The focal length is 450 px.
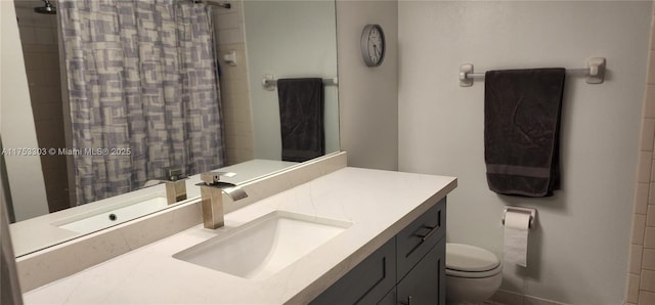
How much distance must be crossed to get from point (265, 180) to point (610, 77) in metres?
1.71

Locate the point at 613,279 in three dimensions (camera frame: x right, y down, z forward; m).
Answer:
(1.47, 0.65, 2.29)

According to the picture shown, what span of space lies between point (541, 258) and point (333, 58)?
5.19ft

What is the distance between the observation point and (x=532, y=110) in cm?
226

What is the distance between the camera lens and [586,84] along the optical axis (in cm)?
218

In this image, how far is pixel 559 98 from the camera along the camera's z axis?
219cm

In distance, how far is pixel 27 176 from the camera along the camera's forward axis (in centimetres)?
106

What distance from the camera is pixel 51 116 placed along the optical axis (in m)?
1.12

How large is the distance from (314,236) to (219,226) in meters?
0.30

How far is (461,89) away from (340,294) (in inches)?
67.9

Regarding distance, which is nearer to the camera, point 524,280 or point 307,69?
point 307,69

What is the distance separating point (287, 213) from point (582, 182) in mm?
1646

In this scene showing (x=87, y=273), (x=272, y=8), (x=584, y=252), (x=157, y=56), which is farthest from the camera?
(x=584, y=252)

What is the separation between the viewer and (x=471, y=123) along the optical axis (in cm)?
251

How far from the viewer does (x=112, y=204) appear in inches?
48.5

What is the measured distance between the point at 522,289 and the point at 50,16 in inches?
100

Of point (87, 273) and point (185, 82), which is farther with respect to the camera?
point (185, 82)

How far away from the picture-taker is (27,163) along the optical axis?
3.48 ft

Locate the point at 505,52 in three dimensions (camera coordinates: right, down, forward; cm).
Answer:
(94, -53, 236)

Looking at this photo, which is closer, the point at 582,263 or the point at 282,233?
the point at 282,233

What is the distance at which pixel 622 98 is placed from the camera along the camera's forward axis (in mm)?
2119

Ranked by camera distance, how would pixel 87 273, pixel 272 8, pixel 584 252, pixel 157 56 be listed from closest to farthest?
pixel 87 273 → pixel 157 56 → pixel 272 8 → pixel 584 252

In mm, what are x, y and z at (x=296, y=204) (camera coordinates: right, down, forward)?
(-110, 183, 1574)
